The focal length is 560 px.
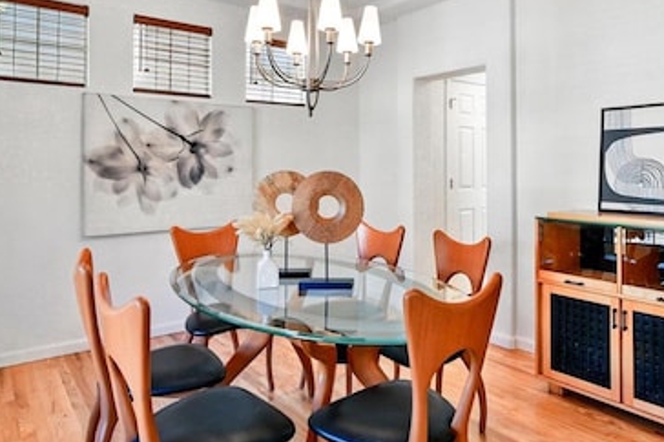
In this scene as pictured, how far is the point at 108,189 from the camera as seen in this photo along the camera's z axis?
4182 mm

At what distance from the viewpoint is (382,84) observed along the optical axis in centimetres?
507

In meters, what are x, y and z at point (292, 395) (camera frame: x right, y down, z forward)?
(-0.20, 0.98, 3.36)

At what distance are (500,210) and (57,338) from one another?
10.4ft

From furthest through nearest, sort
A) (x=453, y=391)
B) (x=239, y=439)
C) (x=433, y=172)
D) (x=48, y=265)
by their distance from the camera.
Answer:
1. (x=433, y=172)
2. (x=48, y=265)
3. (x=453, y=391)
4. (x=239, y=439)

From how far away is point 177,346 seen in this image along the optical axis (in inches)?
108

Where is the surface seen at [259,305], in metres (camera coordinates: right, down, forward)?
(-0.27, 0.32, 2.27)

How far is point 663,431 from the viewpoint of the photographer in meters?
2.72

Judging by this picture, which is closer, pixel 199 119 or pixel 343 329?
pixel 343 329

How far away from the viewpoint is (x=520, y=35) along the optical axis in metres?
3.75

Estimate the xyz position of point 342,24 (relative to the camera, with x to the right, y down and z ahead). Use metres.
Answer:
(0.05, -0.92, 2.56)

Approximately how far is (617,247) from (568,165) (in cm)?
87

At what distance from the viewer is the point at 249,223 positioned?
2.69 metres

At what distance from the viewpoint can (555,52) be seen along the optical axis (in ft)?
11.6

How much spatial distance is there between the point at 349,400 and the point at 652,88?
2466mm

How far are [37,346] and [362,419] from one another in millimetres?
2992

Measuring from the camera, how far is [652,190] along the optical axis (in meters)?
2.99

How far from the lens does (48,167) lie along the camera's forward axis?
401 cm

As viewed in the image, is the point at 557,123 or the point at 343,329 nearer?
the point at 343,329

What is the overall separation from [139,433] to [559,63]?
317 centimetres

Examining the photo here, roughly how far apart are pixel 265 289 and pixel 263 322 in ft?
1.81

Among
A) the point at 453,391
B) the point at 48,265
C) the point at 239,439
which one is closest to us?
the point at 239,439

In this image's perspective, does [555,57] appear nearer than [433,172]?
Yes
